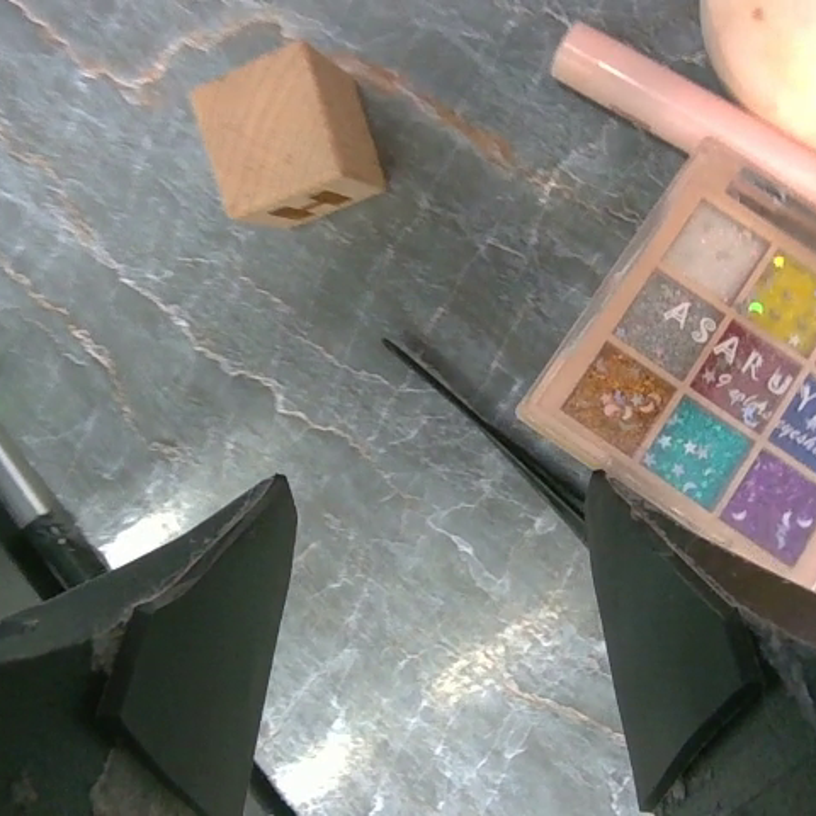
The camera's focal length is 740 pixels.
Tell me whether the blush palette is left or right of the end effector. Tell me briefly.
Right, no doubt.
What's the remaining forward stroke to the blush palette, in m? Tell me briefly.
Estimated 0.018 metres.
